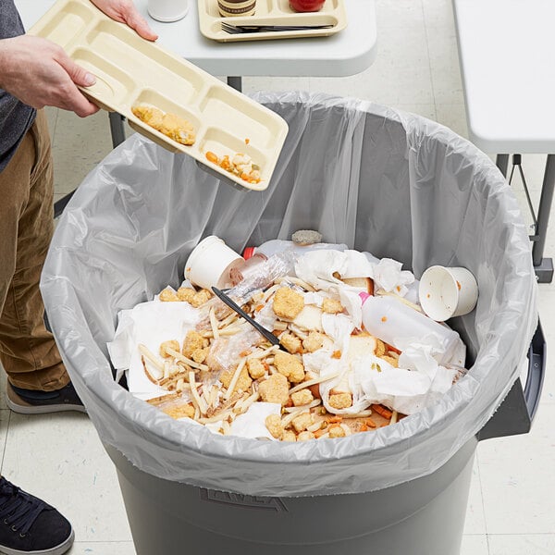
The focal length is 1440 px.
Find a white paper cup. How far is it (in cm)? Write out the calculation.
Pixel: (211, 264)
Edge pixels: (190, 280), (231, 249)
Span in pixels = √((231 − 190)² + (280 − 249)²) = 51 px
Real span ≈ 7.7 cm
Distance = focal length × real span / span in pixels = 1440 × 7.7 / 51 = 217.4 cm
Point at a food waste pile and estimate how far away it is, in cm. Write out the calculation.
Pixel: (311, 359)
Edge pixels: (111, 356), (461, 342)
Span in pixels = √((461 − 111)² + (356 − 342)²) = 350 px
Real span ≈ 49.3 cm
Distance = focal length × real span / span in pixels = 1440 × 49.3 / 350 = 202.8 cm
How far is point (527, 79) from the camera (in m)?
2.48
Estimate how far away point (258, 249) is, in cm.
220.3
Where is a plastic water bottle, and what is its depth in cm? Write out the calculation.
Pixel: (406, 326)
Edge pixels: (363, 308), (456, 346)
Span in pixels = √((456 − 363)² + (346 − 308)²) = 100 px
Real span ≈ 14.3 cm
Distance = focal length × real span / span in pixels = 1440 × 14.3 / 100 = 205.9 cm
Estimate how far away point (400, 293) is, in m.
2.13
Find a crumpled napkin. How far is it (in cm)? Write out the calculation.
Pixel: (151, 336)
Edge pixels: (117, 379), (171, 302)
Span in pixels = √((171 − 117)² + (379 − 302)²) = 94 px
Real span ≈ 13.4 cm
Distance = focal length × real span / span in pixels = 1440 × 13.4 / 94 = 205.3 cm
